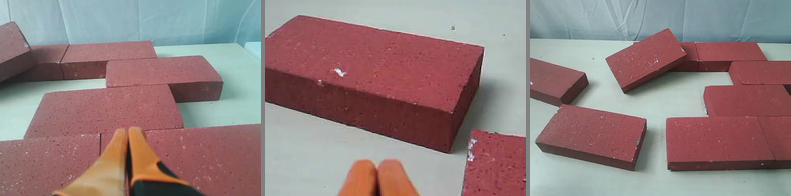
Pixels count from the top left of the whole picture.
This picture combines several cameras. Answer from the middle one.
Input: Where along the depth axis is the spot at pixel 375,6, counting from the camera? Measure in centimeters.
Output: 62.7 cm
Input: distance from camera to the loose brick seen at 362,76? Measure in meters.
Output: 0.379 m
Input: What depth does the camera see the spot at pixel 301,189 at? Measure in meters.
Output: 0.330 m
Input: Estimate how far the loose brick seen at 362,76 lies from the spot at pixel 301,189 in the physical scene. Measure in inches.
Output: 4.7 in
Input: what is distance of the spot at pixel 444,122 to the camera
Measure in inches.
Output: 13.5 in
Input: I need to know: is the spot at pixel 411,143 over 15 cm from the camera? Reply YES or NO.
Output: YES
